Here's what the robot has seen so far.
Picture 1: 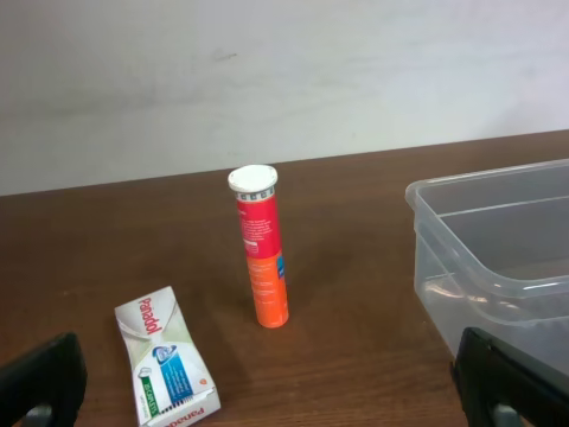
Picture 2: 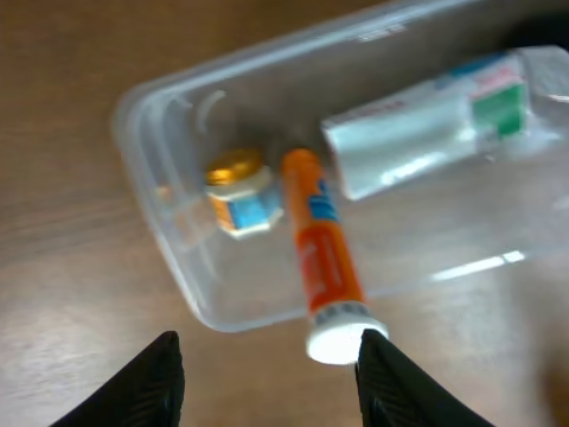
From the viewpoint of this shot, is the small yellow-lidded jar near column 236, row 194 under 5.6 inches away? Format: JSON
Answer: {"result": false}
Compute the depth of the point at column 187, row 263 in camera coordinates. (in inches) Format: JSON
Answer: {"result_in": 8.0}
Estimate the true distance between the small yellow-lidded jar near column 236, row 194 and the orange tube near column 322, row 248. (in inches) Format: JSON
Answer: {"result_in": 2.8}
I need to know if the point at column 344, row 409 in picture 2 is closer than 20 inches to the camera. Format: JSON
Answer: {"result": true}
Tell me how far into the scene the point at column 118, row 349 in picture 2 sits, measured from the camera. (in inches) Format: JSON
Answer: {"result_in": 12.9}
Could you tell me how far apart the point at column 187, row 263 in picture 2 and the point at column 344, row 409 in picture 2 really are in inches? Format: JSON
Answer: {"result_in": 10.1}
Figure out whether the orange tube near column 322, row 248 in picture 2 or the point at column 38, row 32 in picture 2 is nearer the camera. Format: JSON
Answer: {"result": "orange tube near column 322, row 248 in picture 2"}
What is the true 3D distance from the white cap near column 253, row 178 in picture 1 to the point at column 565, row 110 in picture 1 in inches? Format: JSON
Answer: {"result_in": 24.1}
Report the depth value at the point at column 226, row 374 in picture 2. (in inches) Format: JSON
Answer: {"result_in": 13.6}
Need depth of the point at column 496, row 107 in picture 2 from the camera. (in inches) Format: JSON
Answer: {"result_in": 9.3}
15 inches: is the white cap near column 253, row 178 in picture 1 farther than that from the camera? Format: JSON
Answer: {"result": false}
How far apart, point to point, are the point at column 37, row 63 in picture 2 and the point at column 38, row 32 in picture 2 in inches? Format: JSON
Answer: {"result_in": 0.7}
